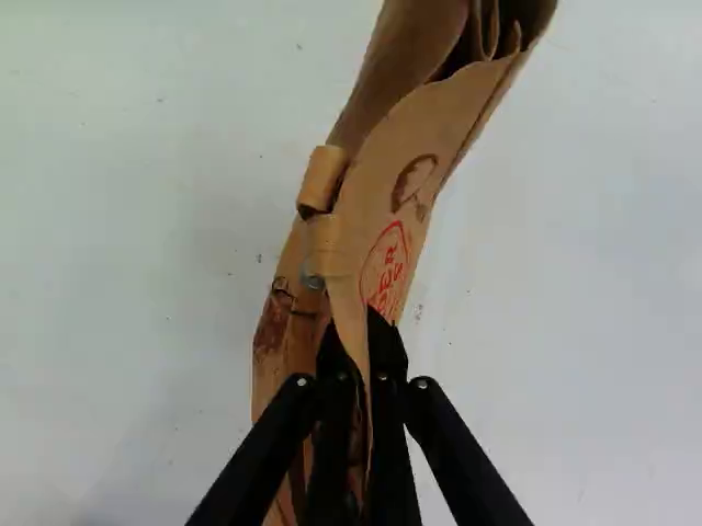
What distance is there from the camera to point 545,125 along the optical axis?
68.5cm

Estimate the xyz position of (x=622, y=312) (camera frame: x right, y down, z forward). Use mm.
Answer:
(720, 109, 706)

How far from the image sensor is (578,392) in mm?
662

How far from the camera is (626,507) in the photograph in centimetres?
68.2

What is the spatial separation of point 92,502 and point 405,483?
0.69 metres

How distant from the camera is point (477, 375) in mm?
606

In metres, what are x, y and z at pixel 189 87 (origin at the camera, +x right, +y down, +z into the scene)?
(-0.340, -0.369, 0.511)

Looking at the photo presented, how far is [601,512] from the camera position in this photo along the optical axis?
2.172ft

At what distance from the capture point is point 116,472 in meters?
0.45

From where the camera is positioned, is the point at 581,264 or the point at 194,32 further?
the point at 581,264

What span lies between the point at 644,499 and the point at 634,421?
244 mm

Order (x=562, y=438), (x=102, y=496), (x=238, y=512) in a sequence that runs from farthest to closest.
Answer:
(x=562, y=438) → (x=102, y=496) → (x=238, y=512)

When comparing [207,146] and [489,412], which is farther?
[489,412]

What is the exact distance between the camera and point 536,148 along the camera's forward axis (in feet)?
2.21

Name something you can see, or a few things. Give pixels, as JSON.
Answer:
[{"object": "curled paper strip", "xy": [323, 175]}]

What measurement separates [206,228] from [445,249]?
50.5 centimetres

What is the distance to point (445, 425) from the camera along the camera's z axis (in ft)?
0.34

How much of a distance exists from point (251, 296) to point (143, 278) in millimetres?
193
